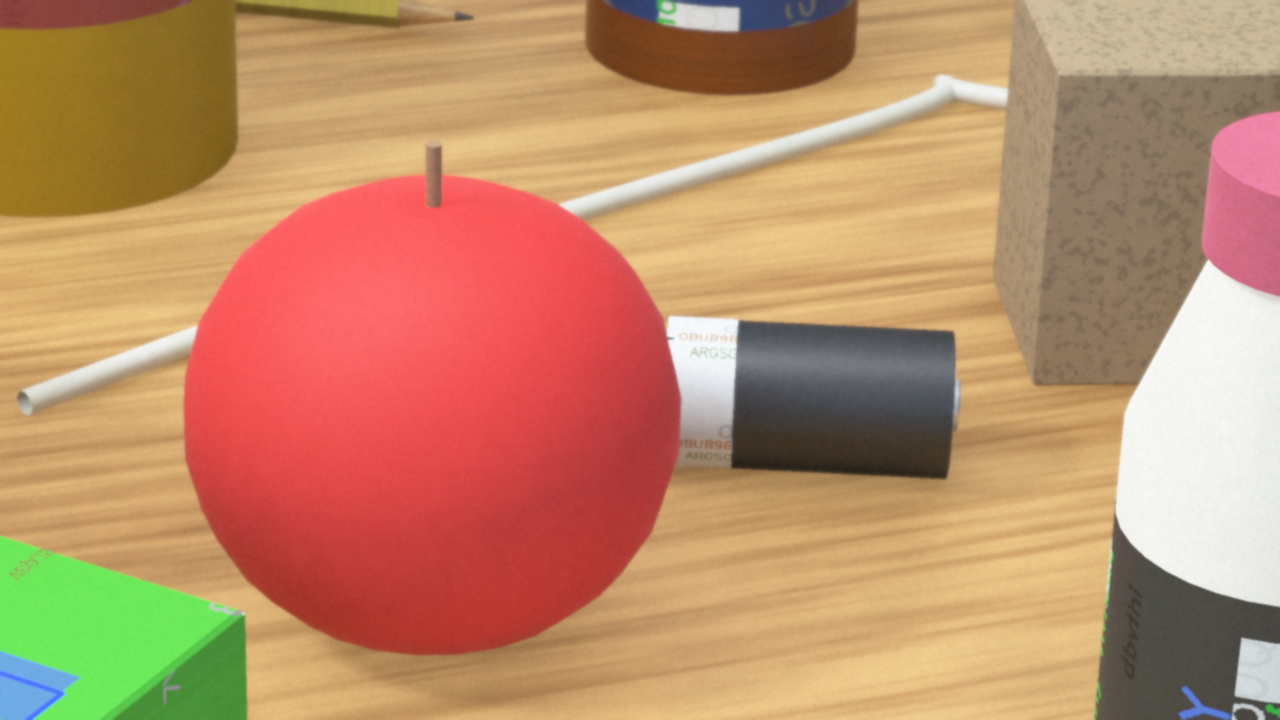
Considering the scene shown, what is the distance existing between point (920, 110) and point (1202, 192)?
133 millimetres

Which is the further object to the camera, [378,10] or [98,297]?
[378,10]

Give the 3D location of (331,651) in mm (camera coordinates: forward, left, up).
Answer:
(591, 49, -46)

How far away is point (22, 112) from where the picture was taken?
724 mm

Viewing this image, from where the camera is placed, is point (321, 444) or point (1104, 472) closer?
point (321, 444)

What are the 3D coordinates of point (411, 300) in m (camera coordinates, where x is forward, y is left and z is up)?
(0.552, 0.034, 0.009)

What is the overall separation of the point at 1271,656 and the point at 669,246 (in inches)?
11.09

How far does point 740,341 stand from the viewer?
637 millimetres

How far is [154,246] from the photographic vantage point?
72.4 cm

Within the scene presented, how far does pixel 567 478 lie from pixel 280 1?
0.979ft

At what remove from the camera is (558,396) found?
55.4 centimetres

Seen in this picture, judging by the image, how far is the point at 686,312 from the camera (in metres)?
0.704

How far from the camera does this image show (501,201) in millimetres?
575

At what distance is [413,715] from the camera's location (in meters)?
0.574

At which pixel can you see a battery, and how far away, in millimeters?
(815,397), 633 millimeters

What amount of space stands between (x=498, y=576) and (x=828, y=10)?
0.898ft

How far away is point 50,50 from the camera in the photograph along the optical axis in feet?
2.357
